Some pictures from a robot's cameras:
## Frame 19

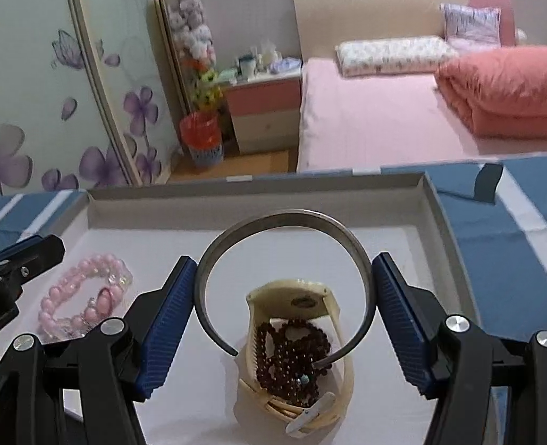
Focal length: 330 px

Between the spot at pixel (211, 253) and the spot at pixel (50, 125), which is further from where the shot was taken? the spot at pixel (50, 125)
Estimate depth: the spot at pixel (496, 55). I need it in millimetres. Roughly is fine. ~845 mm
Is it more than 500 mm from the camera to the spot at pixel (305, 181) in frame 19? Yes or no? no
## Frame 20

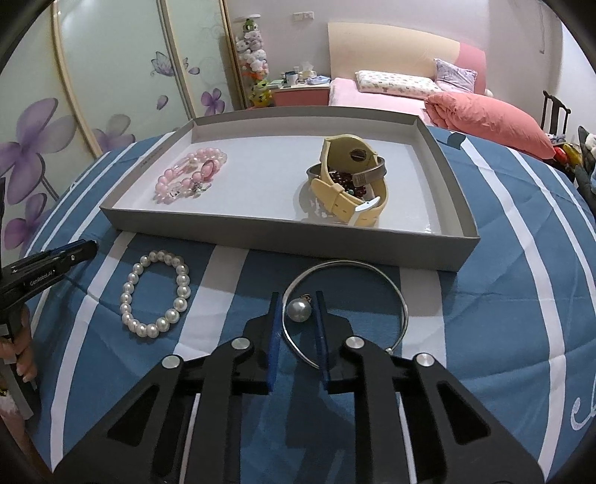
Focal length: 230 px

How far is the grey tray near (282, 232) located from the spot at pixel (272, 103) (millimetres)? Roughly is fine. ~1987 mm
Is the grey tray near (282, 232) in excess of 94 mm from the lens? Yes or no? yes
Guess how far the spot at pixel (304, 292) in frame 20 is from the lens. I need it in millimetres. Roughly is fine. ~134 mm
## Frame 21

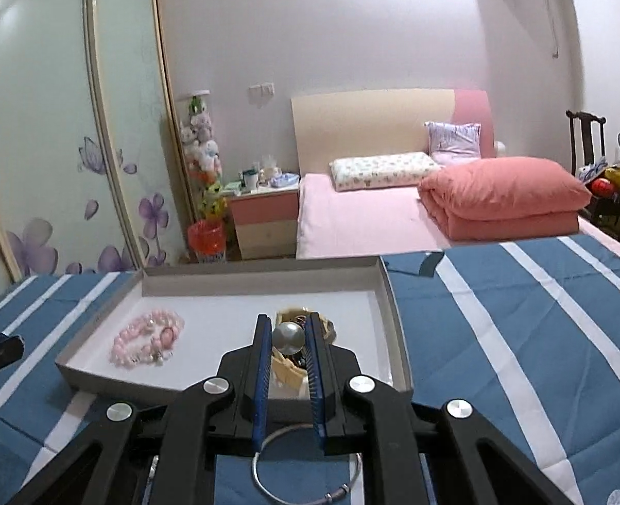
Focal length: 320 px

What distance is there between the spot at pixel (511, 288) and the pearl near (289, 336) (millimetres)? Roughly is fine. ~326 mm
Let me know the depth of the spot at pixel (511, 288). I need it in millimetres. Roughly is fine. ~327 mm
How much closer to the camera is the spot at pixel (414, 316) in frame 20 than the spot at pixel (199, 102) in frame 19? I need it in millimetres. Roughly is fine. 1825 mm
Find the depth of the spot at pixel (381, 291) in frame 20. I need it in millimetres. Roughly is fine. ~129 mm
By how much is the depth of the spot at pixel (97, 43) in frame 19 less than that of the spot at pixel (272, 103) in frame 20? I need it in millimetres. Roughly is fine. 502 mm
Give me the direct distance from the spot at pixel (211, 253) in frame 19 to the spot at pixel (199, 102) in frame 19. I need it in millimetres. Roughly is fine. ~2018 mm
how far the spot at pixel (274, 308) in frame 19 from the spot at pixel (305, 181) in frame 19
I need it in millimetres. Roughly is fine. ~119 mm
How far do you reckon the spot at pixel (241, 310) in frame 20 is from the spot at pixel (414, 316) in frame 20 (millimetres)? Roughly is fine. ~102 mm
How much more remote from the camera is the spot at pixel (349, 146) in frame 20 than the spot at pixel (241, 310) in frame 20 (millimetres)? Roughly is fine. ~43 mm
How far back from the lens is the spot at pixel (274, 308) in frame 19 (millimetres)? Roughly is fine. ~172 mm
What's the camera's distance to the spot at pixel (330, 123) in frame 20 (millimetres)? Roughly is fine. ~258 mm
